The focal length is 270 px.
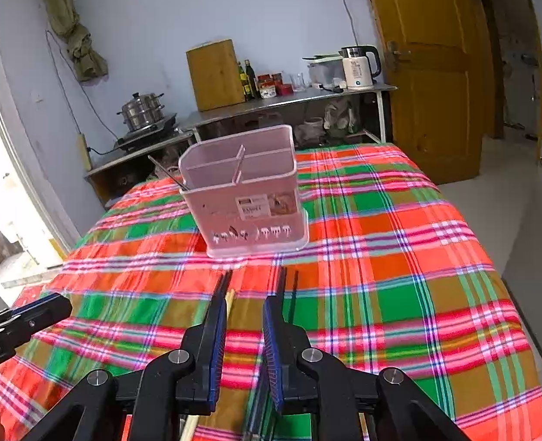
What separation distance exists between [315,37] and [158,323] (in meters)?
1.812

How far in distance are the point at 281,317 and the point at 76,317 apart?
1.267 feet

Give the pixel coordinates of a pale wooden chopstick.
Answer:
[230,300]

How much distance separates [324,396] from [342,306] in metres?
0.216

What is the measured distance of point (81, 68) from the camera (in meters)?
1.256

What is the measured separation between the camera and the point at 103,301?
0.335 metres

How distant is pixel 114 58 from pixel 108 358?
1.939 meters

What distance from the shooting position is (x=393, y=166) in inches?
18.57

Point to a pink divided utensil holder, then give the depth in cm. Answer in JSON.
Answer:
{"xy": [244, 202], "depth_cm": 32.1}

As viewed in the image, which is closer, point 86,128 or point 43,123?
point 43,123

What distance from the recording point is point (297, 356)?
79mm

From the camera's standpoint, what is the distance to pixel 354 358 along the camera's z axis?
21.1 centimetres

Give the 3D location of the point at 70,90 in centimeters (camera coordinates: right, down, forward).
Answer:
(-120.6, -85.0, 116.6)

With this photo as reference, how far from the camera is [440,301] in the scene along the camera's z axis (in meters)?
0.228

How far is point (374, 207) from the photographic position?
382 mm

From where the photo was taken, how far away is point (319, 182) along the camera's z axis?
463mm

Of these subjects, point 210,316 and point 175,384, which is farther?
point 210,316

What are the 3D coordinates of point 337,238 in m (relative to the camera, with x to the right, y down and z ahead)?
(0.090, 0.023, 0.352)

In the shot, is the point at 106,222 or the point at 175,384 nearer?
the point at 175,384
